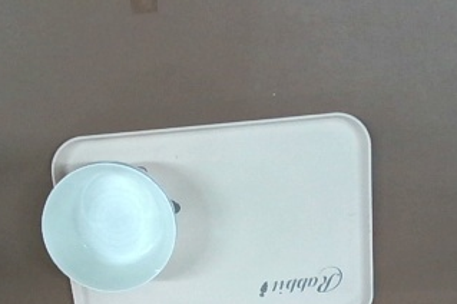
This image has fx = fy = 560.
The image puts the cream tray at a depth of 553mm.
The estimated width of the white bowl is 121mm.
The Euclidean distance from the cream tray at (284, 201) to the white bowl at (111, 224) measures 171mm.
